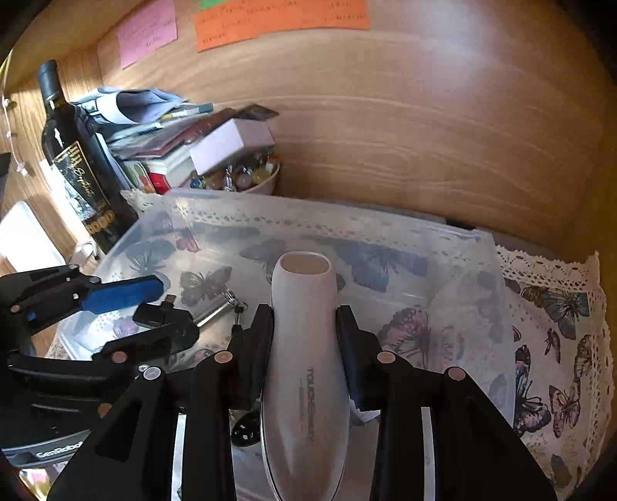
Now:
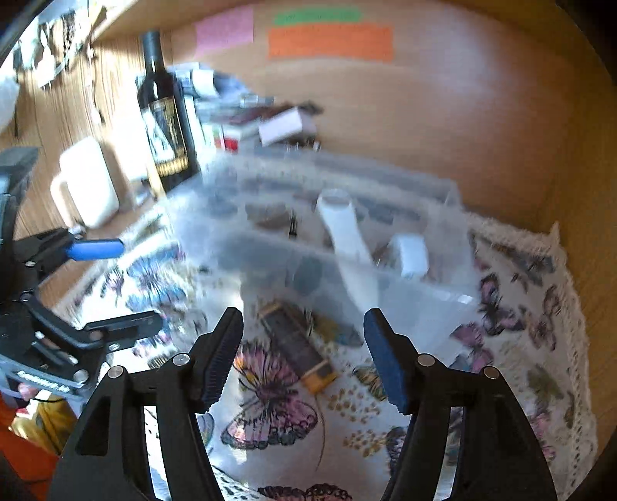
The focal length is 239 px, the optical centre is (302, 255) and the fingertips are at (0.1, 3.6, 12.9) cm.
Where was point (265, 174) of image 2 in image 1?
[204, 220]
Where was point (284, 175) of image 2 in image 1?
[230, 220]
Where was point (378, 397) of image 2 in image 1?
out of view
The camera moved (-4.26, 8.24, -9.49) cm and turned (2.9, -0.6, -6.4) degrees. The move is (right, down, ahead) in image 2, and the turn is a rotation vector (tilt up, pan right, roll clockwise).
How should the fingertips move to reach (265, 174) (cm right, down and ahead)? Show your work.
Match in image 1: (204, 220)
Lens distortion: small
Corrected for the turn = (204, 220) rotated by (-2.9, 0.6, 6.4) degrees = (211, 222)
Shift in x = 211 - 265 = -54 px
Pixels from centre = 211 - 302 = -91 px
Depth = (focal length * move right - pixels from centre * move ahead) / shift = (239 * (-4.26) - (-91) * (-9.49)) / (-54) = (-1018.14 - 863.59) / (-54) = -1881.73 / (-54) = 34.8 cm
Right of the camera ≈ -5.7 cm
Down from the camera ≈ -12.5 cm
From the fingertips = (right, down, depth) - fingertips = (-5.7, -12.5, 34.8) - (0.1, 3.6, 12.9) = (-5.8, -16.1, 21.9) cm
Would closing now pinch that exact spot? no
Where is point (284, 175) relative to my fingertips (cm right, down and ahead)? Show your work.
Match in image 1: (230, 220)
Lens distortion: small
Corrected for the turn = (230, 220) rotated by (-2.9, 0.6, 6.4) degrees = (237, 225)
Shift in y = 225 - 175 = 50 px
Pixels from centre = 225 - 255 = -30 px
Depth = (focal length * move down - pixels from centre * move ahead) / shift = (239 * 8.24 - (-30) * (-9.49)) / 50 = (1969.36 - 284.7) / 50 = 1684.66 / 50 = 33.7 cm
Right of the camera ≈ -2.6 cm
Down from the camera ≈ -11.8 cm
From the fingertips = (right, down, depth) - fingertips = (-2.6, -11.8, 33.7) - (0.1, 3.6, 12.9) = (-2.7, -15.4, 20.8) cm
Would closing now pinch that exact spot? no
